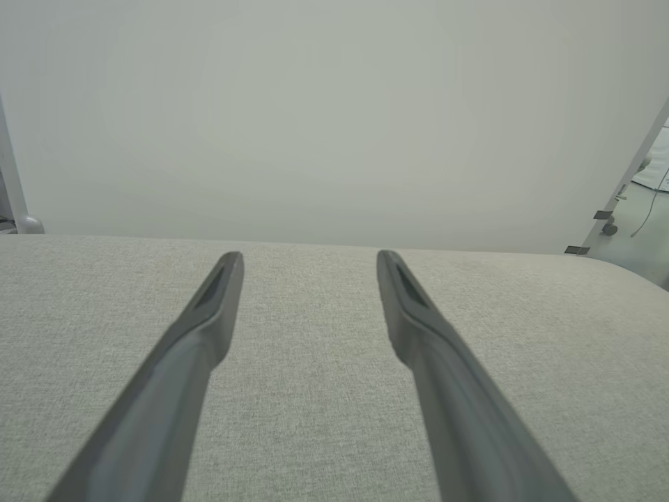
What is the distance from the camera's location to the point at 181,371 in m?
0.065

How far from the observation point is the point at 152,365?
64 mm

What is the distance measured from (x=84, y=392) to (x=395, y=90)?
1.933 ft

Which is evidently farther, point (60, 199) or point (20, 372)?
point (60, 199)

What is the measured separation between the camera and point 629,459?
0.262 m

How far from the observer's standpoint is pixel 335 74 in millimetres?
551

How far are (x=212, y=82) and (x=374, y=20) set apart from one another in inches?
10.75

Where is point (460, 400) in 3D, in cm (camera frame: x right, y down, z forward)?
(2.3, 2.8, 6.6)

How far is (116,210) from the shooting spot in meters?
0.610

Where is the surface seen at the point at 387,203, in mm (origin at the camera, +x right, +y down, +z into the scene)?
(106, -96, 699)

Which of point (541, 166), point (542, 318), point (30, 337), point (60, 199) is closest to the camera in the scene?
point (30, 337)

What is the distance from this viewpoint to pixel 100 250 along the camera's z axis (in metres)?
0.355

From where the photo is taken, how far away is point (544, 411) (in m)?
0.281

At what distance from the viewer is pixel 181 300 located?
0.301 m

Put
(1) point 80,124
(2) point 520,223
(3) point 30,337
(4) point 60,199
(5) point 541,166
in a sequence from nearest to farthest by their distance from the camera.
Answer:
(3) point 30,337, (1) point 80,124, (4) point 60,199, (5) point 541,166, (2) point 520,223

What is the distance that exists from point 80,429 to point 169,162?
1.623 feet

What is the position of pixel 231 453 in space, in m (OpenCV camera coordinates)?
(-0.062, 0.122, 0.202)

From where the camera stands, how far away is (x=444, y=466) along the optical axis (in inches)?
2.54

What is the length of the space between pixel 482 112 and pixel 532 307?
0.382m

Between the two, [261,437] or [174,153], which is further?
[174,153]

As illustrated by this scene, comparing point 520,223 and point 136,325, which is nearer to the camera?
point 136,325

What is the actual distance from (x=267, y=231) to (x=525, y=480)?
66.1 cm

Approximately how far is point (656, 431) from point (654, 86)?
0.672 meters
